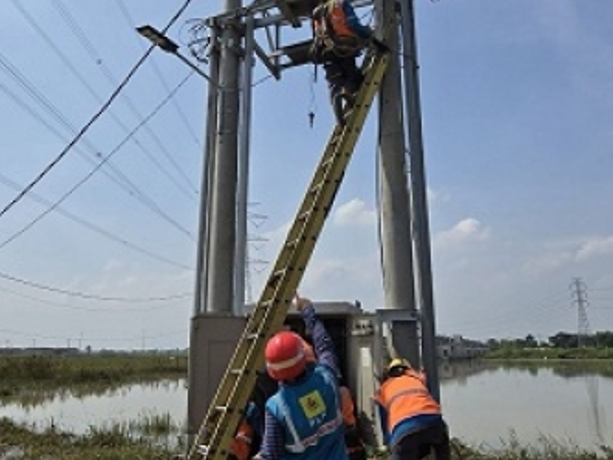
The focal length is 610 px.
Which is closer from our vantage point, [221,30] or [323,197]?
[323,197]

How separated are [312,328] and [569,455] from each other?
22.1 ft

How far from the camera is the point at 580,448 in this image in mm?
11535

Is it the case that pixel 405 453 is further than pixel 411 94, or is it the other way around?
pixel 411 94

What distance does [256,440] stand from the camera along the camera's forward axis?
247 inches

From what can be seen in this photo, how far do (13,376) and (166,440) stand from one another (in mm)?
23332

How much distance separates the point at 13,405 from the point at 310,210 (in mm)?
18137

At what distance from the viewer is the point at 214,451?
5754 mm

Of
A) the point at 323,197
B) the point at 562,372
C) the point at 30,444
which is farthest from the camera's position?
the point at 562,372

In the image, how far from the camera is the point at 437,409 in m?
5.49

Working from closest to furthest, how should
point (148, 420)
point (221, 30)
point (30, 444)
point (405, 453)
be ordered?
point (405, 453) → point (221, 30) → point (30, 444) → point (148, 420)

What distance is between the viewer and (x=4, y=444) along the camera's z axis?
478 inches

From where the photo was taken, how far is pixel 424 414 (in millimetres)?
5353

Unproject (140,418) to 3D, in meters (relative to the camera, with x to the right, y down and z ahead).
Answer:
(-4.43, 4.98, 16.25)

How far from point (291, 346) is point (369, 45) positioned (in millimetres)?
5008

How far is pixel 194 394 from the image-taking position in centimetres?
741

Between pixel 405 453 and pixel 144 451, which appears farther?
pixel 144 451

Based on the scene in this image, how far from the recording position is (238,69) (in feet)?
31.9

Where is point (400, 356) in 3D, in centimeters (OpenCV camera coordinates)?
(107, 144, 715)

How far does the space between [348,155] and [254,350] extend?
8.59ft

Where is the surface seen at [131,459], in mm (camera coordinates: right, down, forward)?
(-2952, 3829, 10287)

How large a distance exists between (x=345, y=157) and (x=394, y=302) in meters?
1.84

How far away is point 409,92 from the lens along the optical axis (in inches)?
313
